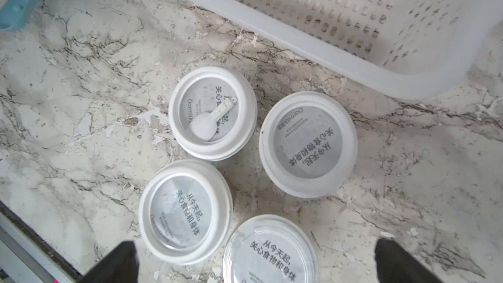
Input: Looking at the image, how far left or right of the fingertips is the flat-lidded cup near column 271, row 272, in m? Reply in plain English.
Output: To be in line with the flat-lidded cup near column 271, row 272, the fingertips should slide 0.014 m to the right.
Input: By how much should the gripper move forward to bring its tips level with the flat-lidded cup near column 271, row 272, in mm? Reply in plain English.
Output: Along the gripper's pointing direction, the flat-lidded cup near column 271, row 272 lies ahead of the fingertips by 57 mm.
